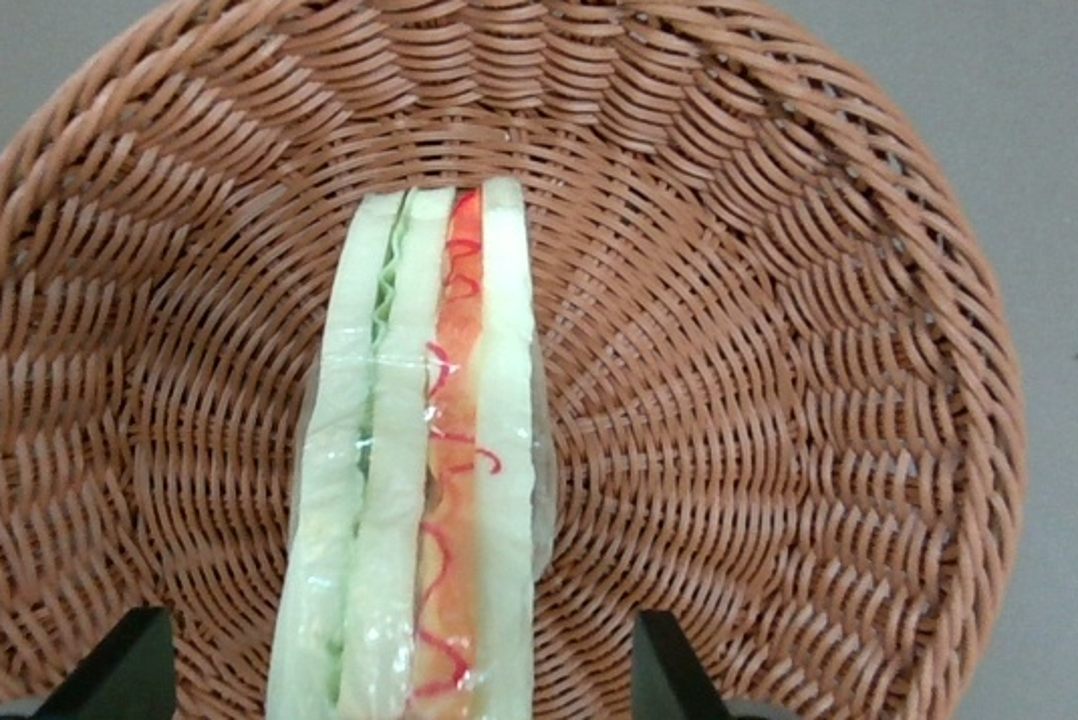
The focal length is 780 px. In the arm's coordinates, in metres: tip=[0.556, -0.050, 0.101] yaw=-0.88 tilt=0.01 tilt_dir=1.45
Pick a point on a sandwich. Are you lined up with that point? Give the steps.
Sandwich: pixel (422, 523)
Spot straight below the gripper: (408, 622)
Error right in the image ≈ 0.003 m
Error up in the image ≈ 0.022 m
Image right, in the arm's axes = (cos(yaw), sin(yaw)) = (cos(-0.88), sin(-0.88)) = (0.637, -0.771)
Image up, in the arm's axes = (-sin(yaw), cos(yaw)) = (0.771, 0.637)
Move = error right · image right + error up · image up = 0.003 · (0.637, -0.771) + 0.022 · (0.771, 0.637) = (0.019, 0.012) m
Goal = tip + move = (0.556, -0.050) + (0.019, 0.012) = (0.575, -0.038) m
Length of the move = √(0.019² + 0.012²) = 0.022 m
Lined up (within 0.02 m)? 0.022 ≥ 0.02, so no
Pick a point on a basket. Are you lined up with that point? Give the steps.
Basket: pixel (782, 281)
Spot straight below the gripper: (408, 622)
Error right in the image ≈ 0.107 m
Error up in the image ≈ 0.067 m
Image right, in the arm's axes = (cos(yaw), sin(yaw)) = (cos(-0.88), sin(-0.88)) = (0.637, -0.771)
Image up, in the arm's axes = (-sin(yaw), cos(yaw)) = (0.771, 0.637)
Move = error right · image right + error up · image up = 0.107 · (0.637, -0.771) + 0.067 · (0.771, 0.637) = (0.120, -0.040) m
Goal = tip + move = (0.556, -0.050) + (0.120, -0.040) = (0.676, -0.090) m
Length of the move = √(0.120² + (-0.040)²) = 0.126 m
Lined up (within 0.02 m)? 0.126 ≥ 0.02, so no
